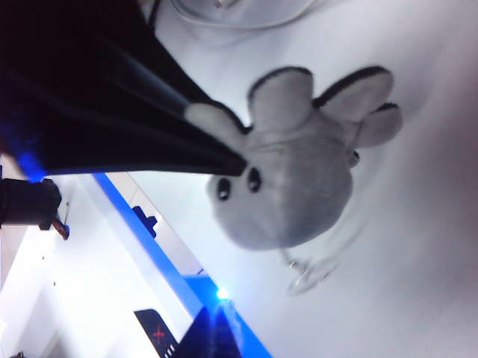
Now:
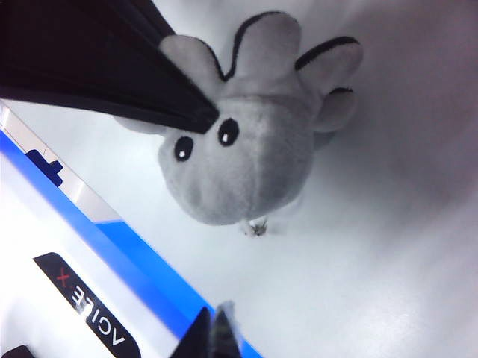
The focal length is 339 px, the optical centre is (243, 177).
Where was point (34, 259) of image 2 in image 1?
[135, 312]
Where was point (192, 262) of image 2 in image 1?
[284, 343]
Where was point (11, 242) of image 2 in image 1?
[115, 292]
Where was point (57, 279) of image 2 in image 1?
[153, 335]
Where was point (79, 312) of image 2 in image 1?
out of view
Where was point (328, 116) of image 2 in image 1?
moved
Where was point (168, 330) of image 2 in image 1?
out of view
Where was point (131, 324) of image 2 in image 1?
out of view
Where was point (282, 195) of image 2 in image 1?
moved
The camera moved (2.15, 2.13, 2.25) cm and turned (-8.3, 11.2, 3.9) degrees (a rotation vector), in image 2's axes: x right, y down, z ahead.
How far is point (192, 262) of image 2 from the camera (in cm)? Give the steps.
In image 1: (284, 343)
Lens distortion: small
With the camera's turn undone = (284, 343) rotated by (8.3, -11.2, -3.9) degrees = (226, 284)
Shift in x = 226 - 192 = 34 px
Pixels from centre = 226 - 243 = -17 px
Depth = (focal length * move right - pixels from centre * move ahead) / shift = (339 * 2.15 - (-17) * 2.25) / 34 = (728.85 - (-38.25)) / 34 = 767.1 / 34 = 22.6 cm
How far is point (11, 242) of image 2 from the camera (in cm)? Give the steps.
In image 1: (115, 292)
Lens distortion: small
With the camera's turn undone = (115, 292) rotated by (8.3, -11.2, -3.9) degrees = (47, 259)
Shift in x = 47 - 11 = 36 px
Pixels from centre = 47 - 243 = -196 px
Depth = (focal length * move right - pixels from centre * move ahead) / shift = (339 * 2.15 - (-196) * 2.25) / 36 = (728.85 - (-441)) / 36 = 1169.85 / 36 = 32.5 cm
